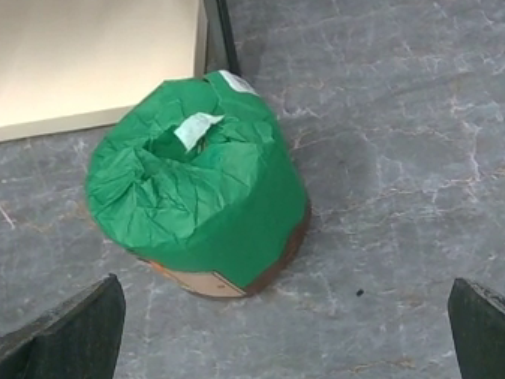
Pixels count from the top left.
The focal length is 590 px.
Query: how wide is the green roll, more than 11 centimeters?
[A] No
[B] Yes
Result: B
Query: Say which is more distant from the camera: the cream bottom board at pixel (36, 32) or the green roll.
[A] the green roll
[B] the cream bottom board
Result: B
